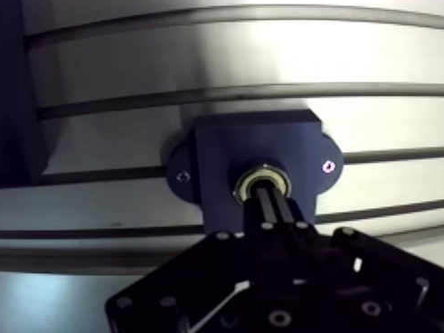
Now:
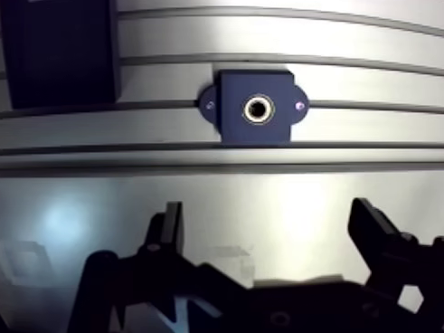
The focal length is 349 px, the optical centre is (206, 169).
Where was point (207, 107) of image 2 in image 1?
[178, 179]
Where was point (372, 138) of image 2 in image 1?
[430, 199]
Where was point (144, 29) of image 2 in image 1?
[69, 59]
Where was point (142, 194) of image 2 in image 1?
[102, 293]
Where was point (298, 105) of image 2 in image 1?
[326, 166]
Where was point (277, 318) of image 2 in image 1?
on the gripper
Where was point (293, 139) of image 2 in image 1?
[319, 213]
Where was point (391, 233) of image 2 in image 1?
on the gripper
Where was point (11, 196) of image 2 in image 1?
out of view
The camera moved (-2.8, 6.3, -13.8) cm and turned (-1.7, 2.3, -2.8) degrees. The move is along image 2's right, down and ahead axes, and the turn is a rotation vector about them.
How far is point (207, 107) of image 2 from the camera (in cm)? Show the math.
In image 1: (178, 179)
Lens distortion: small
Without the rotation = (178, 179) rotated by (1.7, -2.3, 2.8) degrees = (164, 167)
Parallax in y = 167 - 107 = 60 px
Pixels from centre = 167 - 169 = -2 px
Depth = (focal length · move down - pixels from centre · move ahead) / parallax = (349 · 6.3 - (-2) · (-13.8)) / 60 = (2198.7 - 27.6) / 60 = 2171.1 / 60 = 36.2 cm
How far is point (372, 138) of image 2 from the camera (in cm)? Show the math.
In image 1: (430, 199)
Lens distortion: too large to triangulate
Estimated depth ≈ 38.9 cm
